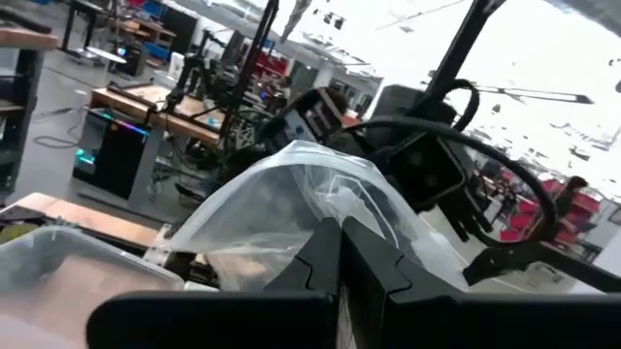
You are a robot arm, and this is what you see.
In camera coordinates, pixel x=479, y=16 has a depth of 607 millimetres.
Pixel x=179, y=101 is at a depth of 2270 millimetres.
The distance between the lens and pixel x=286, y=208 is 122 millimetres.
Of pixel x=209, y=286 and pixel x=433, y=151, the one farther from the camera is pixel x=209, y=286.
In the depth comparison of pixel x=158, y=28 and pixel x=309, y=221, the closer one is pixel x=309, y=221.
